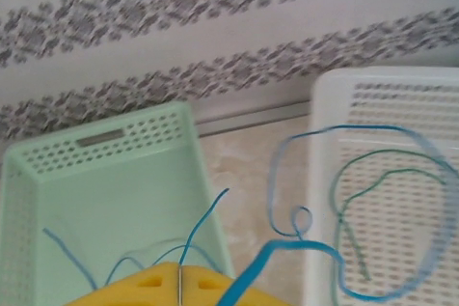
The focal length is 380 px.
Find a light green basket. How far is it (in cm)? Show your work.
Location: (119, 185)
Edges: (22, 142), (108, 270)
Size in pixels = √((108 - 22)² + (270 - 142)²) = 154 px
True size ≈ 20.2 cm
Depth = focal length · true size / size in pixels = 380 · 20.2 / 154 = 49.8 cm
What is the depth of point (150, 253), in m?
0.47
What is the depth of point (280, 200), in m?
0.48
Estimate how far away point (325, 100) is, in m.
0.44
